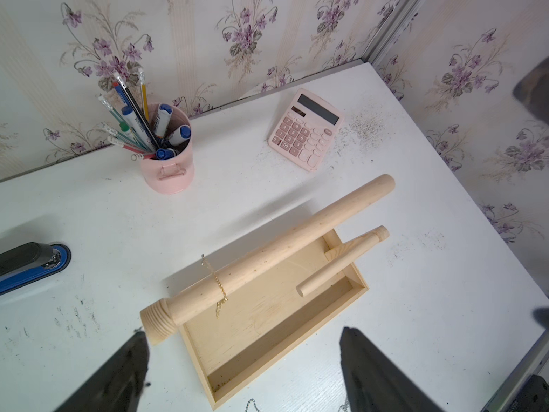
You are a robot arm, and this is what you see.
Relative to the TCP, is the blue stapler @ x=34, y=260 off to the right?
no
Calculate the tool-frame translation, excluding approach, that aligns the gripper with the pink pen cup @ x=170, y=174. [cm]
Move 12.1 cm left and 3.4 cm down.
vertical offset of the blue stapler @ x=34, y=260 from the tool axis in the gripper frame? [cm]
Move 11.2 cm down.
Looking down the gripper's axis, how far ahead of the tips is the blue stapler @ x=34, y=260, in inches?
7.4 in in the pointing direction.
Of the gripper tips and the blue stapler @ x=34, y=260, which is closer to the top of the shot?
The blue stapler @ x=34, y=260 is nearer the top of the shot than the gripper tips.
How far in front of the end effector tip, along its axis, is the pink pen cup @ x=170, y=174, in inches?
11.2 in or so.
